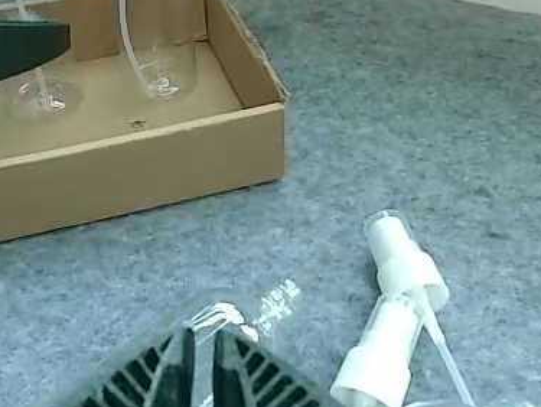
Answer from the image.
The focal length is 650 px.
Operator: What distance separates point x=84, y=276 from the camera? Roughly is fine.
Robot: around 10 inches
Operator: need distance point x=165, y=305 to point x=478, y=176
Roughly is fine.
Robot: around 6 inches
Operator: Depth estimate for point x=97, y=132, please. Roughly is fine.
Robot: around 13 inches
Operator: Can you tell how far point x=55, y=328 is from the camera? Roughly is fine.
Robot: around 10 inches
